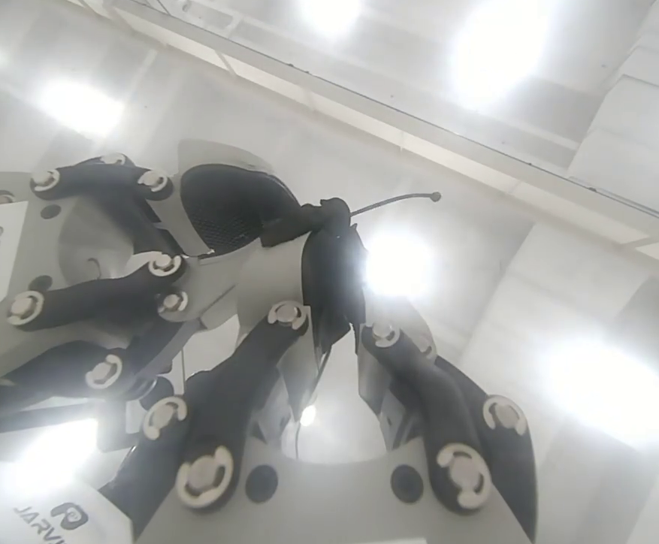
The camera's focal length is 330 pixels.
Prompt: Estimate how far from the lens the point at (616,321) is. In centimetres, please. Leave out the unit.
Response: 463.9

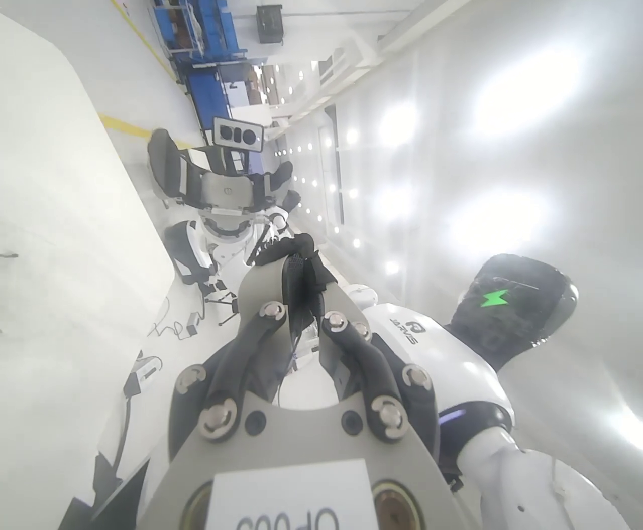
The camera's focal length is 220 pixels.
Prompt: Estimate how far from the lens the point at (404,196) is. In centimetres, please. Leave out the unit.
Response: 494.4

